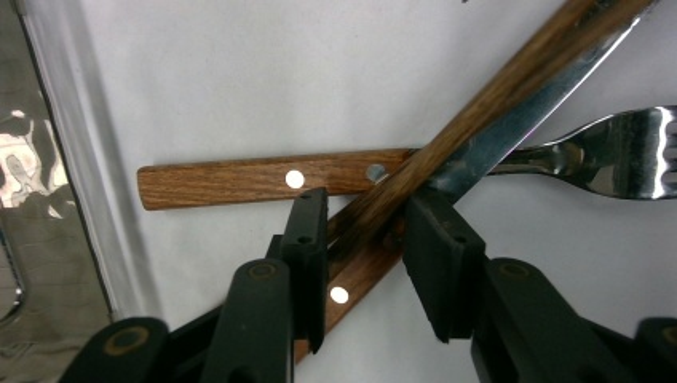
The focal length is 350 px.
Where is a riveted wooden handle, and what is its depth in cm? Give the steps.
Position in the image: (190, 185)
Opposite edges: (273, 158), (276, 198)
Span in pixels = √((276 − 273)² + (198 − 158)²) = 40 px
Actual span ≈ 1.4 cm
Distance = focal length × actual span / span in pixels = 350 × 1.4 / 40 = 12.2 cm
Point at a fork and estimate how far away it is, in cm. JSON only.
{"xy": [612, 158], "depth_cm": 9.3}
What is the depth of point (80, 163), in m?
0.14
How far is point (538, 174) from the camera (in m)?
0.11
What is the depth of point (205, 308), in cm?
14.4
